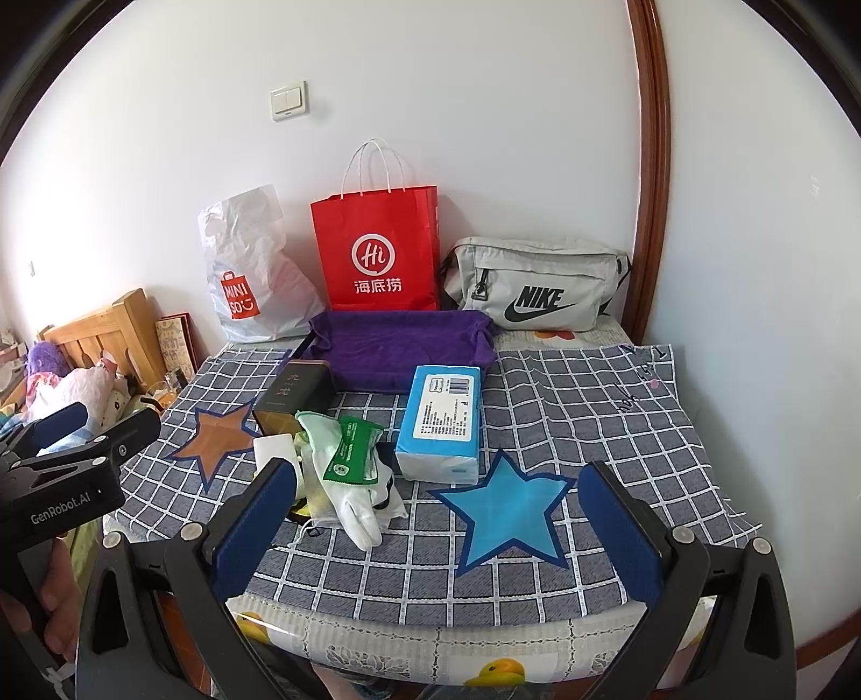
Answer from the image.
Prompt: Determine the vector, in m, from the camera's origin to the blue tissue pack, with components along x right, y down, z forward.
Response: 0.000, 0.081, 0.354

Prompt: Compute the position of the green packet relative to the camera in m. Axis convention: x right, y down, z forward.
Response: -0.091, 0.103, 0.328

